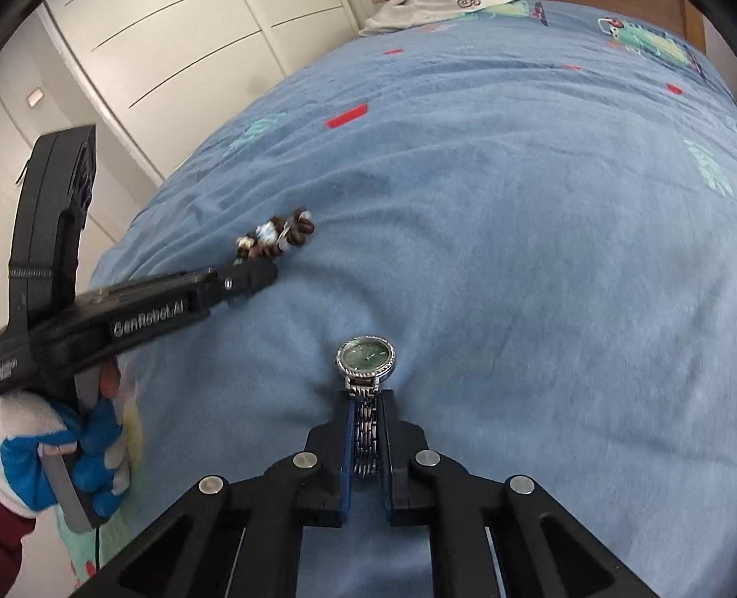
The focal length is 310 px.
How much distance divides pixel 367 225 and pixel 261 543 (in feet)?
0.47

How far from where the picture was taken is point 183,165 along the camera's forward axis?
47.5 cm

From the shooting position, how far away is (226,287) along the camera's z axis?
0.14 m

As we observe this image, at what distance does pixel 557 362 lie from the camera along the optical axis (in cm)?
9.1

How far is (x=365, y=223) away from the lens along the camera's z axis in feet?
0.52

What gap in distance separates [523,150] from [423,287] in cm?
11.7

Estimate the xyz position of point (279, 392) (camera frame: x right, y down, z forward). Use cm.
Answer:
(-3.8, 4.0, 12.2)

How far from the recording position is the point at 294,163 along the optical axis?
0.737 feet

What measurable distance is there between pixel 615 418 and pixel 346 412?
9.6 cm

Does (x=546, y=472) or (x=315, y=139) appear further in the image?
(x=315, y=139)

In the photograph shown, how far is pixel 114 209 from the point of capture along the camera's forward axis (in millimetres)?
1039

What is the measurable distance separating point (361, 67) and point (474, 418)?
0.54 m

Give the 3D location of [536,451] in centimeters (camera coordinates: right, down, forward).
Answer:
(5.5, 4.8, 7.9)

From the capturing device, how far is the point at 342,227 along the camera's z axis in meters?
0.16

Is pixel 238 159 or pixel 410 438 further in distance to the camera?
pixel 238 159

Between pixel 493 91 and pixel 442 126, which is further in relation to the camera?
pixel 493 91

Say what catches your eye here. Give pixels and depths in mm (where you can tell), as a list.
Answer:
- silver watch (366, 360): 113 mm
- bracelet (279, 239)

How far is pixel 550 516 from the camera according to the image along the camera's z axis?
48mm
